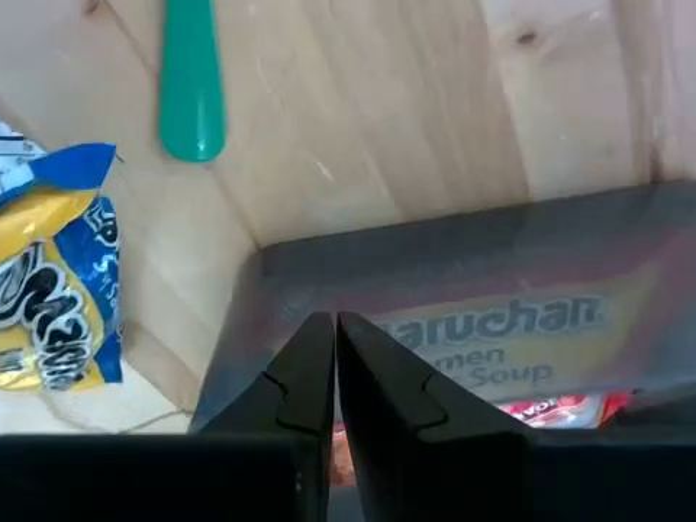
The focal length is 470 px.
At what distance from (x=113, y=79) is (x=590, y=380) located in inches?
5.93

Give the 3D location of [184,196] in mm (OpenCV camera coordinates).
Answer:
(-56, -22, 156)

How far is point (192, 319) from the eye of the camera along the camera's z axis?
0.188 metres

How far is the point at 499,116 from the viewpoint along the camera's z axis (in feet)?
0.498

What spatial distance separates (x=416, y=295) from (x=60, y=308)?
0.098m

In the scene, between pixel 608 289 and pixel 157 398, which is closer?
pixel 608 289

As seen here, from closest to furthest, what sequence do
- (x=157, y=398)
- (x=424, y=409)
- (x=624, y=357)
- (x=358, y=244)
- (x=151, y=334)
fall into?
(x=424, y=409)
(x=624, y=357)
(x=358, y=244)
(x=151, y=334)
(x=157, y=398)

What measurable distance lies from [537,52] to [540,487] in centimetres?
13.5

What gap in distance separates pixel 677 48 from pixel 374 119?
3.50 inches

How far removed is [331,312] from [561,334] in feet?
0.204

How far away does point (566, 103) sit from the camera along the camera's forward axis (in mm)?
152

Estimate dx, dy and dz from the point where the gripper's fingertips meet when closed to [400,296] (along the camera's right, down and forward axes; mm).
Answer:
(17, -7, 35)

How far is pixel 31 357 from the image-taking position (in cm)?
11.0

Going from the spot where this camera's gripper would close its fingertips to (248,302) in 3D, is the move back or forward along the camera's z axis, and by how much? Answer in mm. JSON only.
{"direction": "forward", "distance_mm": 42}

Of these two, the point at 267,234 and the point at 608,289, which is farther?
the point at 267,234

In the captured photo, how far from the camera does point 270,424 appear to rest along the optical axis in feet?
0.196

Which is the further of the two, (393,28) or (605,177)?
(605,177)

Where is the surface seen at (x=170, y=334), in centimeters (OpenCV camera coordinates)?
(-7.5, 3.1, 19.2)

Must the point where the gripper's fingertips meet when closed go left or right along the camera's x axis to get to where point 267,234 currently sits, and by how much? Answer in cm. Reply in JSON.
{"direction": "left", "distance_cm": 2.8}

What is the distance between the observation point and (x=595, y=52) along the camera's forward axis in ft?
0.470

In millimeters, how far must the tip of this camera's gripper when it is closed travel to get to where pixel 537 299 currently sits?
61

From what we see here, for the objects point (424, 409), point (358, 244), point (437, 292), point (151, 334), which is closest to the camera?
point (424, 409)

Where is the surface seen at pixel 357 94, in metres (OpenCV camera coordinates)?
(0.002, -0.050, 0.143)

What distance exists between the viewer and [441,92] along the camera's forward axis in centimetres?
14.5

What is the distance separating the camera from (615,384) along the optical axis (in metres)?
0.116

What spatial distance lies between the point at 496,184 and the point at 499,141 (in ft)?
0.052

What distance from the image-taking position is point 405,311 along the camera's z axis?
0.465 ft
